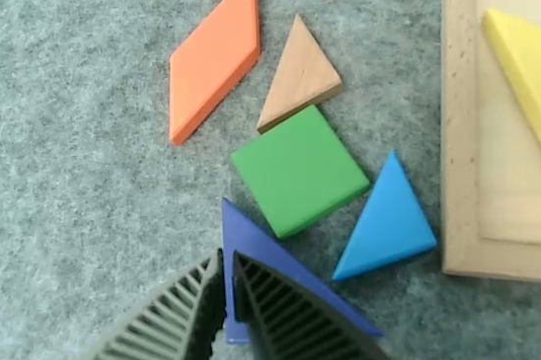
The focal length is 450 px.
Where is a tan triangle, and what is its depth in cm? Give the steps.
Pixel: (299, 74)
Edge pixels: (276, 72), (337, 94)
Apparent size = √((337 − 276)² + (94 − 72)²) = 65 px
Actual size ≈ 2.4 cm
Distance = focal length × actual size ÷ apparent size = 450 × 2.4 ÷ 65 = 16.6 cm
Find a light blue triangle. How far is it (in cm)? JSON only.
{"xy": [385, 223], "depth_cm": 13.7}
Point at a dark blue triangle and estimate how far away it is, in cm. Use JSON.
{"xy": [256, 249], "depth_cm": 14.4}
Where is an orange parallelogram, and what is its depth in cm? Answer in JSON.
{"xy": [213, 55], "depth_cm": 17.2}
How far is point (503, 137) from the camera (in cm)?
14.8
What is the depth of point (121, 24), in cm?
18.7
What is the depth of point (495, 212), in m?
0.141
